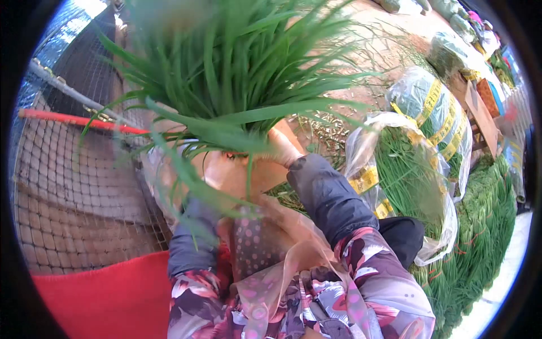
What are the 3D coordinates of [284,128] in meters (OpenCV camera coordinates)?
(0.035, -0.126, 0.538)

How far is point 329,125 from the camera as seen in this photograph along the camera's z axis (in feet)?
2.598

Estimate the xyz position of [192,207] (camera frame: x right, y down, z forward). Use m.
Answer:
(-0.171, 0.083, 0.333)

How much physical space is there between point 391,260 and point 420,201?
1.684 ft

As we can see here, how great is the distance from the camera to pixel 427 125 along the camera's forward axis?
1.714ft

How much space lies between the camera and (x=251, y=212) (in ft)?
1.306

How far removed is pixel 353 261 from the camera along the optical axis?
0.215m

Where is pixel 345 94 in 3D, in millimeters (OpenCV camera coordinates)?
(381, -392, 798)

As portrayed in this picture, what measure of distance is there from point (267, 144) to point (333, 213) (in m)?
0.205

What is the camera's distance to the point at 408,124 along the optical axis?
0.466 meters

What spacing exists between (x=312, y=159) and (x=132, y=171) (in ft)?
2.518

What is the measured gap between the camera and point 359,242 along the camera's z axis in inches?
9.02

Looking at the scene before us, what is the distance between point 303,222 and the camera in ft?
1.732

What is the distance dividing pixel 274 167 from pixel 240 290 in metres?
0.366

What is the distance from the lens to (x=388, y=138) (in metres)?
0.566

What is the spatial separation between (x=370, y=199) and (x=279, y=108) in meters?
0.582

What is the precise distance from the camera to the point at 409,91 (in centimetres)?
52.3
